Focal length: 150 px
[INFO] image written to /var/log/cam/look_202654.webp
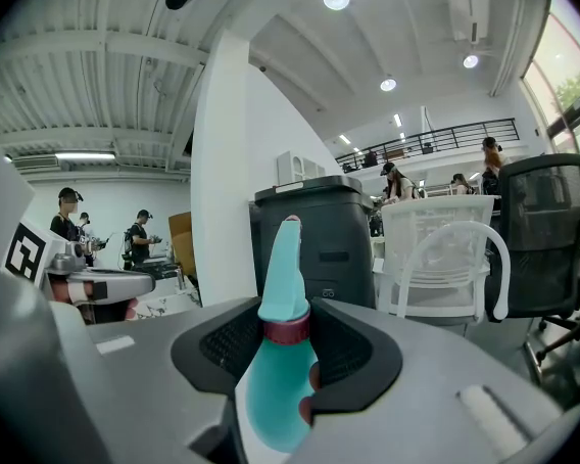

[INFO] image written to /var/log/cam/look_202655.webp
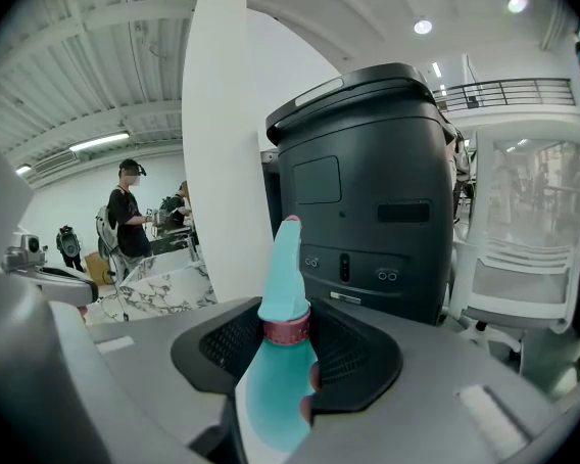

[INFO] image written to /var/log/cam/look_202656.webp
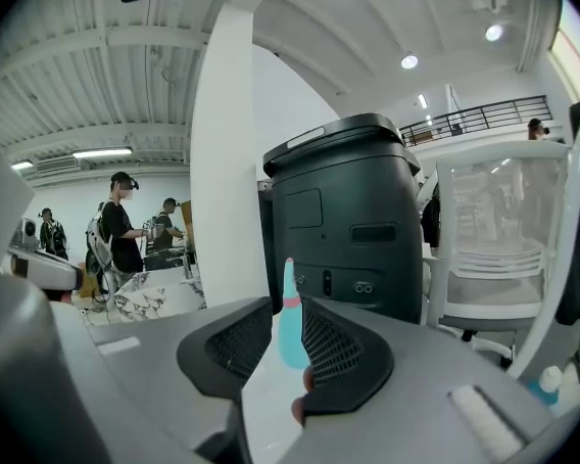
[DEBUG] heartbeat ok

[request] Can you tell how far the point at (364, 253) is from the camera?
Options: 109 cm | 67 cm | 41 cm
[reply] 41 cm
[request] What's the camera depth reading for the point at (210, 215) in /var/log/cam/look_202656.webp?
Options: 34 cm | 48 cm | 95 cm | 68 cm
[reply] 48 cm
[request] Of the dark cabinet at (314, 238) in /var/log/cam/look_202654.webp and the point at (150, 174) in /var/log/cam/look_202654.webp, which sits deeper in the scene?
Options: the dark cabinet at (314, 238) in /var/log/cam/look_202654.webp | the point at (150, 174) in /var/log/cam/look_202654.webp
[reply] the point at (150, 174) in /var/log/cam/look_202654.webp
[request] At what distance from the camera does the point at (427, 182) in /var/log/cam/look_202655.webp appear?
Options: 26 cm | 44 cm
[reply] 26 cm
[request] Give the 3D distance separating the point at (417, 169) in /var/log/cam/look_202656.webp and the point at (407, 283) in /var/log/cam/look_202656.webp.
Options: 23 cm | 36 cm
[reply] 36 cm
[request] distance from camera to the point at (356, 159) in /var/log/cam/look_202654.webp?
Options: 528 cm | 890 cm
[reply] 528 cm
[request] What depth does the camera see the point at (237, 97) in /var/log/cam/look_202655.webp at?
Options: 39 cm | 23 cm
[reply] 39 cm
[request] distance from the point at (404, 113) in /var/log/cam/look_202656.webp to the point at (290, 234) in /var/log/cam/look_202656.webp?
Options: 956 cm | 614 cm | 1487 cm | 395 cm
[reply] 614 cm
